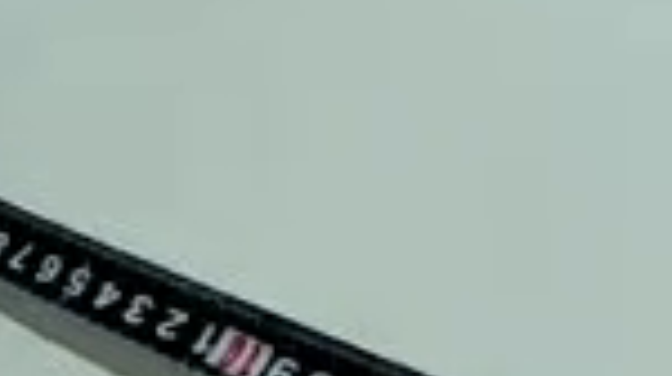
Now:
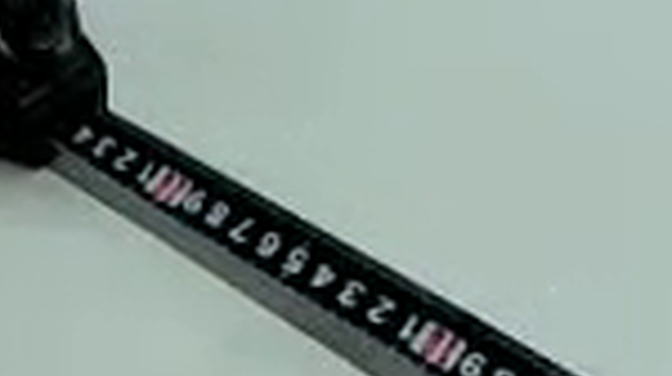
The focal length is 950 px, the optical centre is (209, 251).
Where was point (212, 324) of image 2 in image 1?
[8, 364]
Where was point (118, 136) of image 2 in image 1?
out of view
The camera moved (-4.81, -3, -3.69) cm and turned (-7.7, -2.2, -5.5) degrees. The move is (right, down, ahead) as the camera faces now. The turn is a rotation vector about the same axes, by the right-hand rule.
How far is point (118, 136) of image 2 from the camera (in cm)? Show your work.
Same point in image 1: out of view, so can't triangulate
Depth by eye ≈ 31.4 cm
